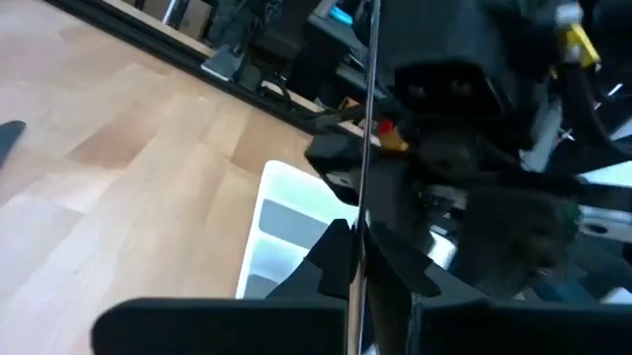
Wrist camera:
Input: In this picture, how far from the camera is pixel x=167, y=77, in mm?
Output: 504 mm.
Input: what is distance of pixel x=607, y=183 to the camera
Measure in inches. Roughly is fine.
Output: 5 in.
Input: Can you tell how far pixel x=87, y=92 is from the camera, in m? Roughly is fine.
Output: 0.38 m.
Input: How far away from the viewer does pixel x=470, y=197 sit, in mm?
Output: 127 mm.
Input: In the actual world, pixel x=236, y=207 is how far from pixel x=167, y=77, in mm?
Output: 281 mm.
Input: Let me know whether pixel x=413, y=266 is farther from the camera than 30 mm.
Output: Yes.
